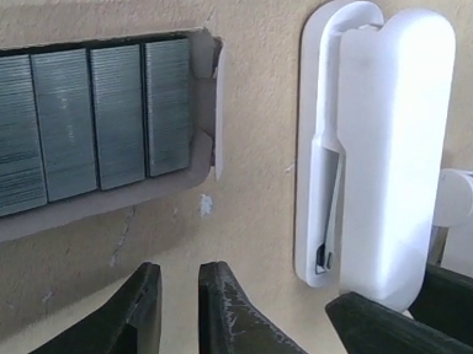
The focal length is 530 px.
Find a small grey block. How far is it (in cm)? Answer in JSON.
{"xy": [117, 59], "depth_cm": 12.0}
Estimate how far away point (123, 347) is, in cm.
8.7
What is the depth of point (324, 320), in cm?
23.5
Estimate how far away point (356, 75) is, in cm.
15.2
